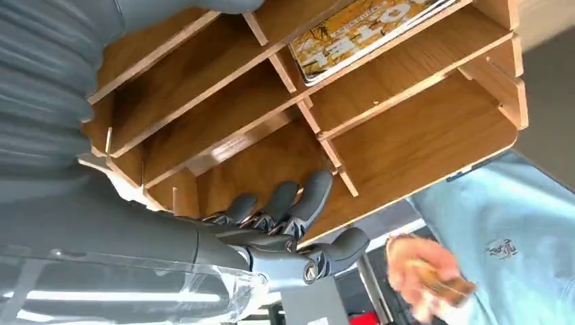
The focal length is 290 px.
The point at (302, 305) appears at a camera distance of 101 cm.
